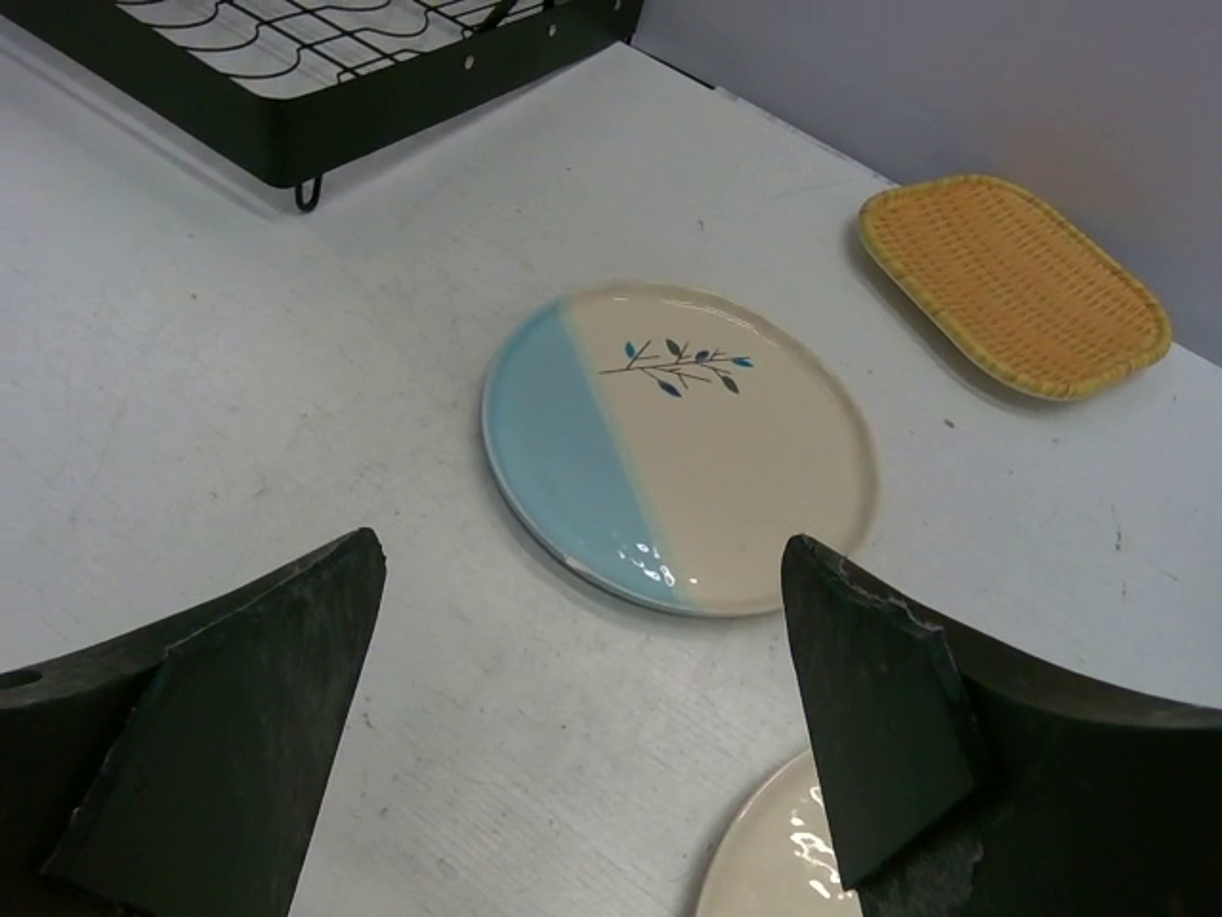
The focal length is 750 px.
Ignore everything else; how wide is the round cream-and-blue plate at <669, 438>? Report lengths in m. Approximately 0.203 m.
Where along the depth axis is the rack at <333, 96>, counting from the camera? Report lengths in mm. Approximately 391 mm.
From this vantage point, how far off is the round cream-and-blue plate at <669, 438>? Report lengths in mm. Approximately 381 mm.
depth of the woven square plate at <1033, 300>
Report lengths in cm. Approximately 52.8 cm.
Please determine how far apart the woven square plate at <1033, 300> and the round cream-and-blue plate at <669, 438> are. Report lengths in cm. Approximately 32.5 cm.
